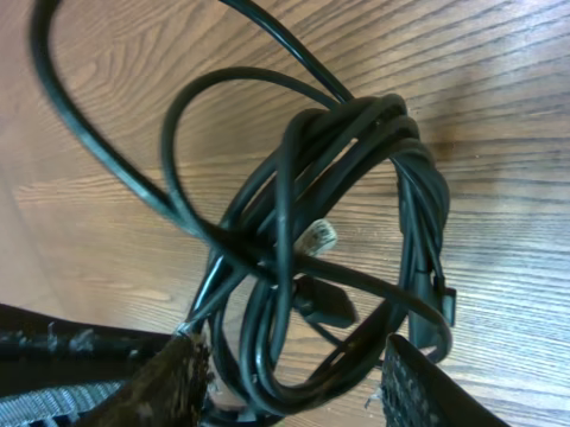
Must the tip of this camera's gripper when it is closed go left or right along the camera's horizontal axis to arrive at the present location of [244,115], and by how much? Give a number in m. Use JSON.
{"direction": "left", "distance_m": 0.036}

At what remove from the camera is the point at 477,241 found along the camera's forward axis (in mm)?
223

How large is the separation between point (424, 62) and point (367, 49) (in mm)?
36

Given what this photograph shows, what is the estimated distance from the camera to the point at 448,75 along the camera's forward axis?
0.202 m

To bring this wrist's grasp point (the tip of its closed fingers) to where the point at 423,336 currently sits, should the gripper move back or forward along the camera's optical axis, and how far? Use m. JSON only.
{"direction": "forward", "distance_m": 0.068}

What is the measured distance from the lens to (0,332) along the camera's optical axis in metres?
0.098

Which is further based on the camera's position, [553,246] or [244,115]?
[244,115]

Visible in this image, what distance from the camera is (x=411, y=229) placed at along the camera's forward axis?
0.533ft

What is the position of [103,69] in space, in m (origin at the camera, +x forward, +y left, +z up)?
(0.407, 0.188, 0.151)

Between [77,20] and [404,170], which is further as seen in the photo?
[77,20]

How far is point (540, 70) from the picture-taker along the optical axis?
0.578 feet

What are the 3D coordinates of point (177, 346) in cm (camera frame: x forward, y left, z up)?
(8.2, 2.2, -2.8)

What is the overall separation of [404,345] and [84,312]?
2.585 ft

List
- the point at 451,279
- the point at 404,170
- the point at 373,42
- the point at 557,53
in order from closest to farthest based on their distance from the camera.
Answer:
the point at 404,170 < the point at 557,53 < the point at 373,42 < the point at 451,279

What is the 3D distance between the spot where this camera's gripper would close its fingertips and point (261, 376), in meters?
0.025

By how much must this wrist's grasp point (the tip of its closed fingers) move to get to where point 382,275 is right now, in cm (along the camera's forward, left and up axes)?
(18.1, -6.7, -1.1)

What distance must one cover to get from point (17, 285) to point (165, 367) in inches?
34.27

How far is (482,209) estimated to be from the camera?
8.49 inches

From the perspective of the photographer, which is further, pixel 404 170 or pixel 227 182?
pixel 227 182

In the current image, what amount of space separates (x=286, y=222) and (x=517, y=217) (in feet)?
0.530

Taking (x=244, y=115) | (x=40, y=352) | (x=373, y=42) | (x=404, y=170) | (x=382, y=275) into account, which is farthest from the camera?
(x=244, y=115)

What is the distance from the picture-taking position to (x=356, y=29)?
225mm

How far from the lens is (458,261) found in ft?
0.773

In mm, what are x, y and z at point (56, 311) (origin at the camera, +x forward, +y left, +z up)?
(827, 481, -206)

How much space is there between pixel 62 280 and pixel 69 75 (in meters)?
0.458

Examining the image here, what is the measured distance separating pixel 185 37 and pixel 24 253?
67.8 centimetres

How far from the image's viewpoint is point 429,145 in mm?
222
